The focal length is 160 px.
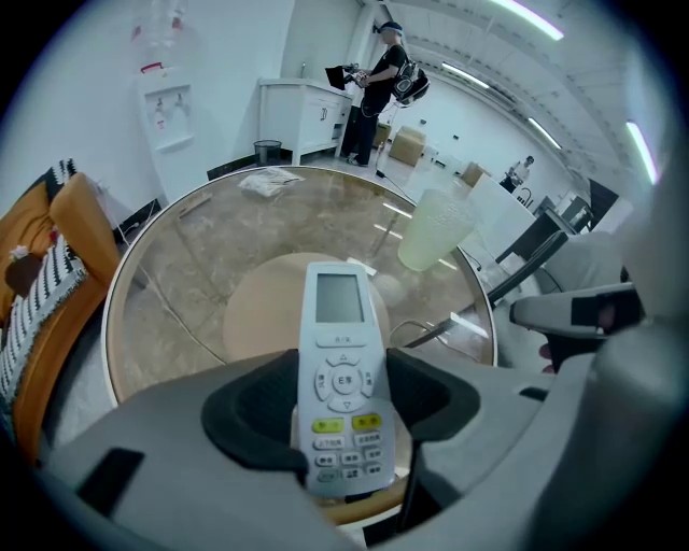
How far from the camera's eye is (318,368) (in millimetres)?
83

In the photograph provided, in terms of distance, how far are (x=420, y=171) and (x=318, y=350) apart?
11.761ft

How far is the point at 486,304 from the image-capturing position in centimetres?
23.2

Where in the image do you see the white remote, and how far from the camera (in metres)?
(340, 355), 0.089 metres

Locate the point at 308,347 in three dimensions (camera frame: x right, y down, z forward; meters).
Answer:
(-0.021, 0.044, 0.091)

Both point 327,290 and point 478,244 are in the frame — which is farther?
point 478,244

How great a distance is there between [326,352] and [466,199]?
11.960 ft

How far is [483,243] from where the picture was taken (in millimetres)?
1480

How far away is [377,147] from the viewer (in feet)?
9.102

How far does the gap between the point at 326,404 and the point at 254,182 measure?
330mm

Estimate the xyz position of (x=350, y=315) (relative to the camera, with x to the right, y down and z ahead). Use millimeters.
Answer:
(5, 28, 105)

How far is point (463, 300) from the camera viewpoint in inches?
10.36

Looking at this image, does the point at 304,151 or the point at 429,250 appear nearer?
the point at 429,250

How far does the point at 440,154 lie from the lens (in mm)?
4019

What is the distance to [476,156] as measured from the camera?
3.558m

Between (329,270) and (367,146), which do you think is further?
(367,146)

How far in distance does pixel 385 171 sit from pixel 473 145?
14.427ft

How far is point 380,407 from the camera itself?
71 mm
